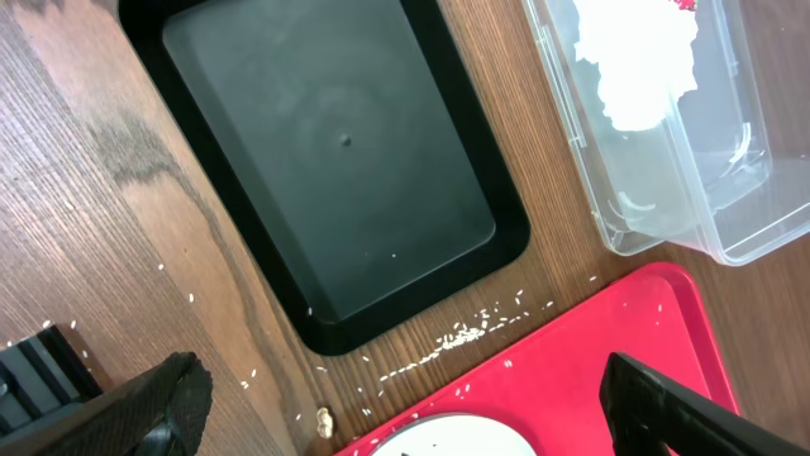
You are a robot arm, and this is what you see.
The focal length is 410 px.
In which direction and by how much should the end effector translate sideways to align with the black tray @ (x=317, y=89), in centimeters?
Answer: 6.5 centimeters to the left
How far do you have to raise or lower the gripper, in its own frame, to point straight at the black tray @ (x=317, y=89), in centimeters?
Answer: 3.1 centimeters up
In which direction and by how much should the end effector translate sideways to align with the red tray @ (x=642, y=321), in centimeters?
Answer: 22.6 centimeters to the right
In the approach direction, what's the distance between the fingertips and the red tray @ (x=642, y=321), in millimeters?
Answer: Approx. 242 millimeters
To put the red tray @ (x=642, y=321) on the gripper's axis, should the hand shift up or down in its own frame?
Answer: Down
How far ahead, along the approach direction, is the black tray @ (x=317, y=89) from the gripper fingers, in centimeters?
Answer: Approx. 24.6 centimeters
